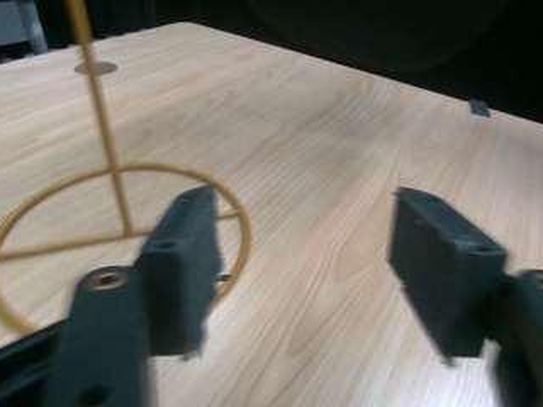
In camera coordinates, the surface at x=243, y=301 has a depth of 21 cm.
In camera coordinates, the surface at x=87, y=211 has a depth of 26 cm.
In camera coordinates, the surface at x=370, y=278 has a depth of 23 cm.
